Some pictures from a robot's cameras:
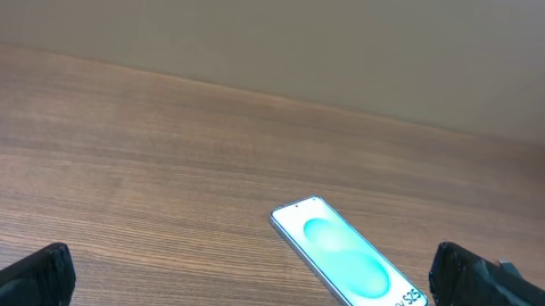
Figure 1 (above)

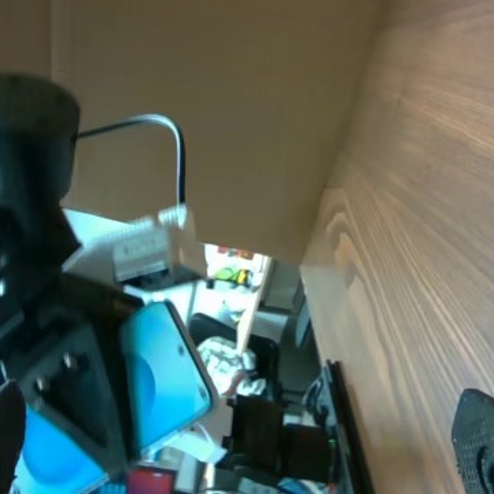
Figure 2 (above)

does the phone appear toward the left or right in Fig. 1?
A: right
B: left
A
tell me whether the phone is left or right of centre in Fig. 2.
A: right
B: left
B
